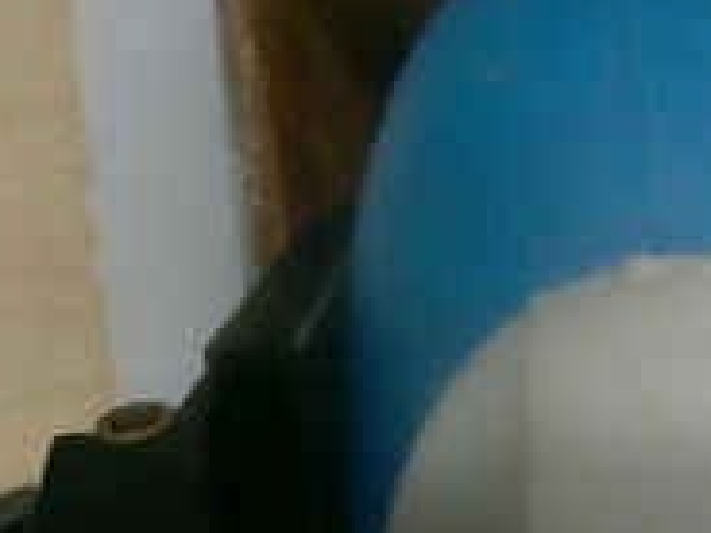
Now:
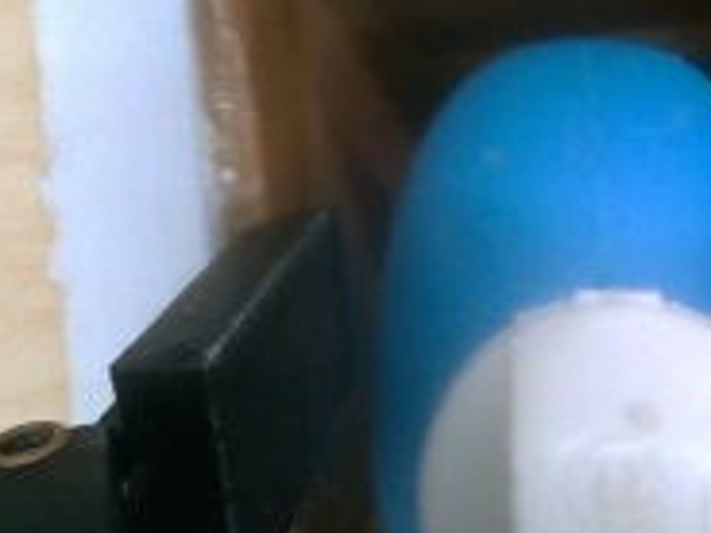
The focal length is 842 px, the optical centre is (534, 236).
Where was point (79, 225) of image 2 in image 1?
[118, 230]
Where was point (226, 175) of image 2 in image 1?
[253, 198]
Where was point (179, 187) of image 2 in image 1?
[207, 193]
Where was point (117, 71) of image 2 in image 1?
[149, 89]
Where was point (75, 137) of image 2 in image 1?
[112, 150]
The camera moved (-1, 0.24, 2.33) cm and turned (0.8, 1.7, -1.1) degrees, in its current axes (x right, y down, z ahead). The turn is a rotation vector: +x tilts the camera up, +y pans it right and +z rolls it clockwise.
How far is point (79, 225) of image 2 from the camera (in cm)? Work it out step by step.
Same point in image 1: (118, 230)
Lens distortion: small
Without the rotation = (118, 230) rotated by (-0.8, -1.7, 1.1) degrees = (87, 233)
Shift in x = 87 - 79 = 8 px, too small to triangulate
Estimated depth ≈ 27.0 cm
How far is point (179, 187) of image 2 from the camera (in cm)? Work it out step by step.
Same point in image 1: (207, 193)
Lens distortion: small
Without the rotation = (207, 193) rotated by (-0.8, -1.7, 1.1) degrees = (179, 198)
Shift in y = 198 - 187 = 11 px
Pixels from centre = 198 - 236 = -38 px
Depth = (focal length * move down - pixels from centre * move ahead) / shift = (842 * 0.24 - (-38) * 2.33) / 11 = (202.08 - (-88.54)) / 11 = 290.62 / 11 = 26.4 cm
